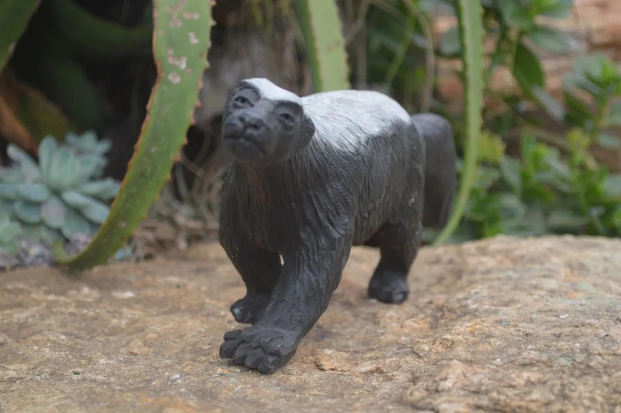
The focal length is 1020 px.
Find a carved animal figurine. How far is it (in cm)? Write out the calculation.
Location: (321, 205)
Edge pixels: (229, 356), (386, 95)
Span in pixels = √((386 - 229)² + (356 - 95)²) = 305 px
Real span ≈ 12.0 cm
Depth = focal length · real span / span in pixels = 1020 · 12.0 / 305 = 40.1 cm
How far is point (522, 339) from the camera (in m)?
0.389
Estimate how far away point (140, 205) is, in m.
0.471
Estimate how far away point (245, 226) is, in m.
0.407
